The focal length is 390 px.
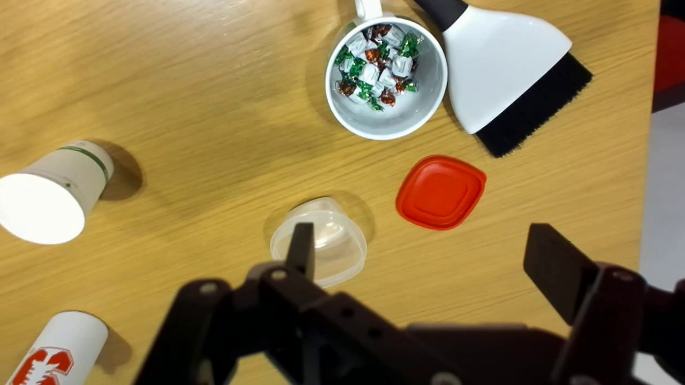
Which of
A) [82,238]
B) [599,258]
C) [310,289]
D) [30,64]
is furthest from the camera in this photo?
[599,258]

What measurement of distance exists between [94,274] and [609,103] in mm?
764

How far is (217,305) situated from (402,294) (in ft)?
2.00

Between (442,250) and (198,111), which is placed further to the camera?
(442,250)

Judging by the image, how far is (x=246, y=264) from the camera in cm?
61.0

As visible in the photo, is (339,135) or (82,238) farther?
(82,238)

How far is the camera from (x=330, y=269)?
542 mm

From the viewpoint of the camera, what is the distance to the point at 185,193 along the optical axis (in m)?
0.53

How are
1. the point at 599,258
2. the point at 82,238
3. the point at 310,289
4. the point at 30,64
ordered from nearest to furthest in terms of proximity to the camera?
the point at 310,289, the point at 30,64, the point at 82,238, the point at 599,258

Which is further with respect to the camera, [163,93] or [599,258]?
[599,258]

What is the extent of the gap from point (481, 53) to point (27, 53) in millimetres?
485

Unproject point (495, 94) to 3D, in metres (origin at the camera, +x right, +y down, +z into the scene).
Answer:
(0.168, -0.112, 0.440)

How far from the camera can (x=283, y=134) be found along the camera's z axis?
0.49 meters

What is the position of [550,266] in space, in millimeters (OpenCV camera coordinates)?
(73, 26, 140)

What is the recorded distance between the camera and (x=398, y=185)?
55.0 centimetres

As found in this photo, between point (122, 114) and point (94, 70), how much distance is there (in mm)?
54

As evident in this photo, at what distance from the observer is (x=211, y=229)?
567 millimetres

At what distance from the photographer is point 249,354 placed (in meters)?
0.12

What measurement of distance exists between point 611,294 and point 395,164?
43.5 cm

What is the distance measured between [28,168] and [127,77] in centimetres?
13.7

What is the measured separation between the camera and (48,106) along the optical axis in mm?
453

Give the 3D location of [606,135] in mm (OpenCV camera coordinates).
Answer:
(350, -80, 528)

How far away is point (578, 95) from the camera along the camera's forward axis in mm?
495
